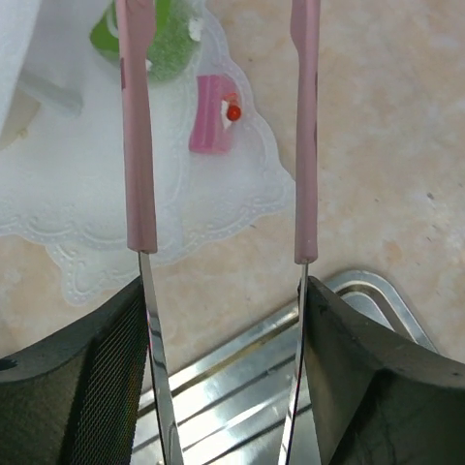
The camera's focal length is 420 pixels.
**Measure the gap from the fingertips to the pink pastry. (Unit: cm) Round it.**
25

